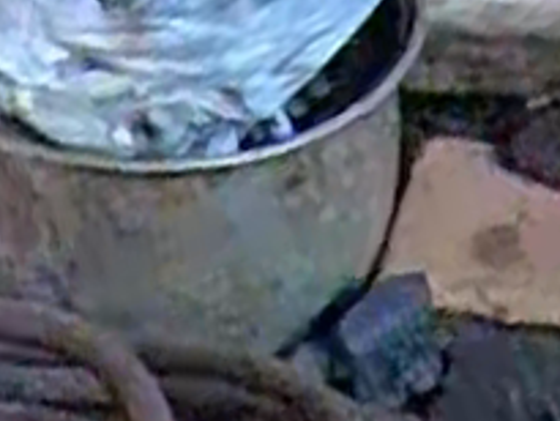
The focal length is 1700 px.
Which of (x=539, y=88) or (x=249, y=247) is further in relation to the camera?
(x=539, y=88)

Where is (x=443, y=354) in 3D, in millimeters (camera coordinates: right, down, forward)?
(73, 64, 760)

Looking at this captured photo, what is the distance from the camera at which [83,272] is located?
727 millimetres

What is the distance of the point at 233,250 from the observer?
0.72 metres

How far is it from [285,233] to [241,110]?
0.06m

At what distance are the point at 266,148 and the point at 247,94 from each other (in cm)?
3.2

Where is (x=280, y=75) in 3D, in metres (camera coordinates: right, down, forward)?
(0.000, -0.058, 0.730)

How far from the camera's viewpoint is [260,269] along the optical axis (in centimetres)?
72.5

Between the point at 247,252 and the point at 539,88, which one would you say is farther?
the point at 539,88

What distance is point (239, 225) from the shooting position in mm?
713

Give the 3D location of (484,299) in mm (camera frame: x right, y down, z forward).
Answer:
(94, 41, 790)

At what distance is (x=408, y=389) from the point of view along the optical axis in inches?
29.24

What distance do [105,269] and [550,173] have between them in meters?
0.25

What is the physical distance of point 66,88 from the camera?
70.9 cm

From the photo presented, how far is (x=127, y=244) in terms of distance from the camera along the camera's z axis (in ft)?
2.34

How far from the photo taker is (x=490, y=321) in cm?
78.2

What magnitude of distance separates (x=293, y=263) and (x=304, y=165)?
0.05 meters

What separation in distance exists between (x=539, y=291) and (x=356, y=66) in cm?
14.6

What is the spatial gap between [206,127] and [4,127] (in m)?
0.09

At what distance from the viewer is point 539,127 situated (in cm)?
85.9
